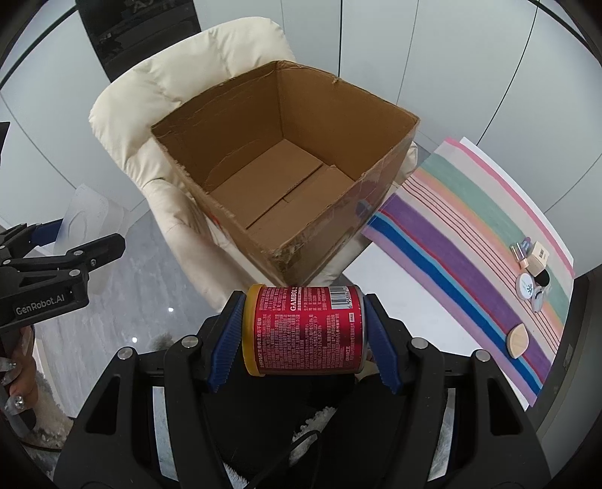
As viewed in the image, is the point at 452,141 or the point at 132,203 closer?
the point at 452,141

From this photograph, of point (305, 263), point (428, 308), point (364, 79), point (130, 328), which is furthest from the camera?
point (364, 79)

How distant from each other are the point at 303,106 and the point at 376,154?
0.174 m

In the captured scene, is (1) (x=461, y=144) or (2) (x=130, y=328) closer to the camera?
(1) (x=461, y=144)

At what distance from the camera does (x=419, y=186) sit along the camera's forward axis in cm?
41.9

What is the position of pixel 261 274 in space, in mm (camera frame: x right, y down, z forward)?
(-71, 65, 395)

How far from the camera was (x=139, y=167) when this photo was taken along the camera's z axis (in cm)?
36.1

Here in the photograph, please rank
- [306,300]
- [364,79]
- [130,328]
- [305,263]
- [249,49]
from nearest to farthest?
[306,300] < [305,263] < [249,49] < [130,328] < [364,79]

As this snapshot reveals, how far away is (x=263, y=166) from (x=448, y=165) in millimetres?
431

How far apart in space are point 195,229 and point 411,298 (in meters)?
0.369

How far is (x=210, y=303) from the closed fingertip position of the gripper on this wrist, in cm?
19.6

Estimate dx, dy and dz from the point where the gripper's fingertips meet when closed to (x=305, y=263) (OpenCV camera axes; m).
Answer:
(0.003, -0.007, 0.134)

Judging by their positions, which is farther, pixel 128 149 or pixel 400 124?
pixel 128 149

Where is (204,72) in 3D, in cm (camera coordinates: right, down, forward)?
(-22.2, -37.5, 39.2)

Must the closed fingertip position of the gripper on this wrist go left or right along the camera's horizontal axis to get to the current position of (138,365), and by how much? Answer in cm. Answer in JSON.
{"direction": "left", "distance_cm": 6.0}

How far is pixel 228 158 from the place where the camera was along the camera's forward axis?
0.453 m

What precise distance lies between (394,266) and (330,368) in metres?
0.288

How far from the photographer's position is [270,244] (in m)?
0.408

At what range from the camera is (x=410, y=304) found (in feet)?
1.073

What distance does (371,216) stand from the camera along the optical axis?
40.1cm

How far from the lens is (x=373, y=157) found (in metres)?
0.376

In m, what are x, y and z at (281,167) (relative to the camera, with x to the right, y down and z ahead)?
(-0.044, -0.152, 0.490)

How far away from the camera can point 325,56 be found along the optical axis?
3.235ft

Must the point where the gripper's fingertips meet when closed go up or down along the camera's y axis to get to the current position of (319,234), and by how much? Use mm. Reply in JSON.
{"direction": "up", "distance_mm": 40}

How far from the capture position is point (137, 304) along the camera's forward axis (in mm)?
780

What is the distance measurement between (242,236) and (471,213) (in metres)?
0.447

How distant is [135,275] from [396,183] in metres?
1.063
